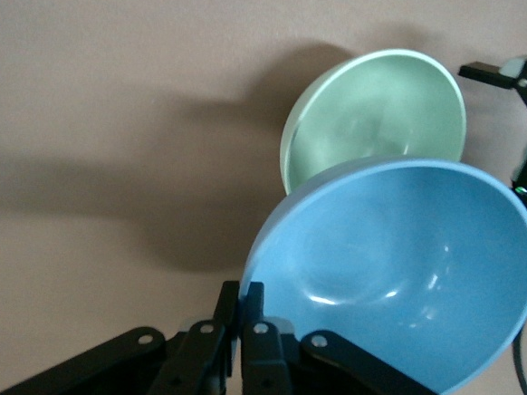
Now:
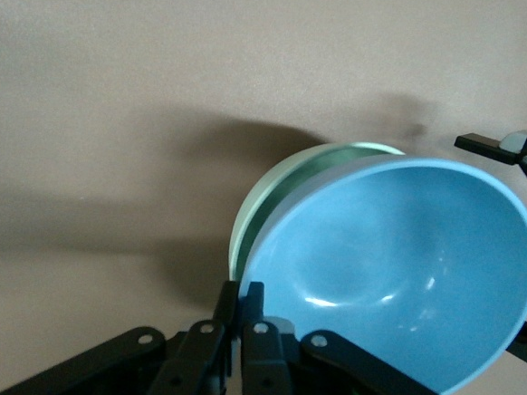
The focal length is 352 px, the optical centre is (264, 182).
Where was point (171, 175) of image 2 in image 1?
[228, 82]
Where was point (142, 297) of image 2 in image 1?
[199, 193]
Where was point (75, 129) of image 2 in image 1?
[149, 34]
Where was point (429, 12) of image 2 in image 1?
out of view
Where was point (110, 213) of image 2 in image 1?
[175, 114]
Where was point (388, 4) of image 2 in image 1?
out of view
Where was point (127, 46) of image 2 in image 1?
out of view
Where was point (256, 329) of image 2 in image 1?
on the gripper
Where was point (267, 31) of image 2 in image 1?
out of view
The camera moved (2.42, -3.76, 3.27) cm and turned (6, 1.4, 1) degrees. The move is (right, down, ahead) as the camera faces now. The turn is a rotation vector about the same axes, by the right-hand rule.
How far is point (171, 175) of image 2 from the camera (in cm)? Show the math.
Match in image 1: (228, 82)
Lens distortion: small
With the camera's turn undone = (228, 82) rotated by (-6, -1.4, -1) degrees = (219, 121)
Disparity in y = 121 - 175 = -54 px
Pixels from centre = 121 - 182 = -61 px
Depth = (focal length × move down - pixels from centre × move ahead) / disparity = (352 × (-3.76) - (-61) × 3.27) / (-54) = (-1323.52 - (-199.47)) / (-54) = -1124.05 / (-54) = 20.8 cm
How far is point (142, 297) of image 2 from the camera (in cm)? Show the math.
Match in image 1: (199, 193)
Lens distortion: small
With the camera's turn undone = (199, 193) rotated by (-6, -1.4, -1) degrees = (190, 232)
Disparity in y = 232 - 297 = -65 px
Pixels from centre = 232 - 182 = 50 px
Depth = (focal length × move down - pixels from centre × move ahead) / disparity = (352 × (-3.76) - 50 × 3.27) / (-65) = (-1323.52 - 163.5) / (-65) = -1487.02 / (-65) = 22.9 cm
